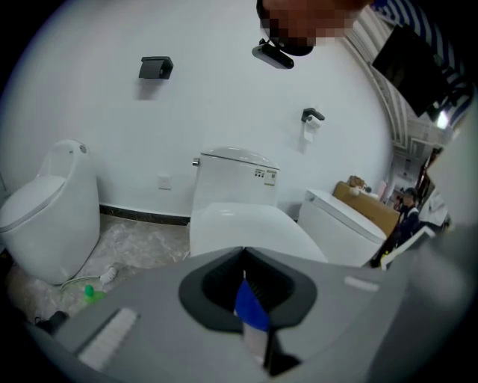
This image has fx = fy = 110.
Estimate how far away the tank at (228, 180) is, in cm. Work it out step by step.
True span ≈ 36.9 cm
Edge pixels: (196, 180), (278, 180)
Span in the image = 278 - 196 = 82 px
Distance from the camera = focal length · true span / span in the image = 110 · 36.9 / 82 = 49.5 cm
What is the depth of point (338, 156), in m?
1.011
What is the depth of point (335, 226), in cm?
60.4
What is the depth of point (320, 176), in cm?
104.1
